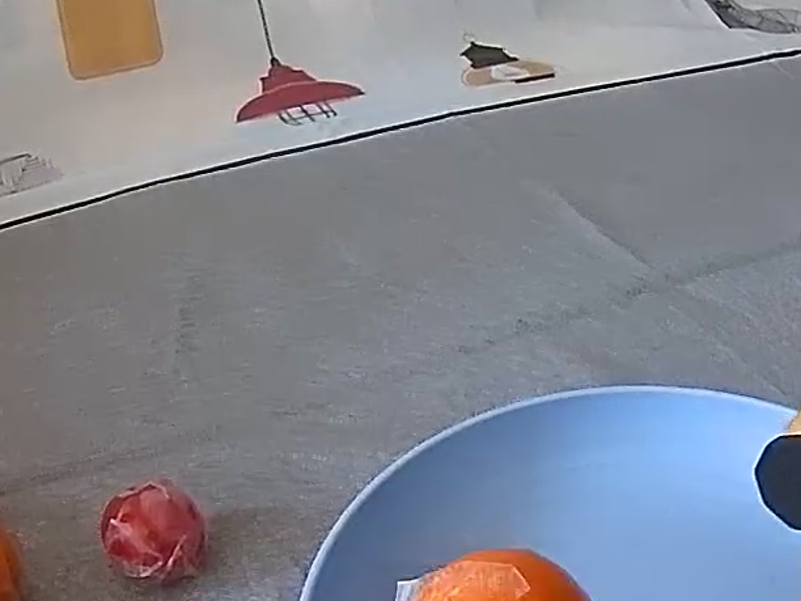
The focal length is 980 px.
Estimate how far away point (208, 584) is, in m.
0.277
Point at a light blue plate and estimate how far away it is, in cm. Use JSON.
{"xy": [567, 482], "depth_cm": 30.3}
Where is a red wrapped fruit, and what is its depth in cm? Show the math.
Pixel: (151, 530)
Endpoints: (153, 481), (153, 582)
Apparent size = 582 - 481 = 101 px
Physical size ~ 2.9 cm
Depth = focal length * physical size / apparent size = 980 * 2.9 / 101 = 28.1 cm
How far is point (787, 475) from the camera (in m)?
0.180
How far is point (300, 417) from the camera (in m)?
0.340
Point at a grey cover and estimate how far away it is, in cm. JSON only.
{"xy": [397, 273], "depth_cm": 41.5}
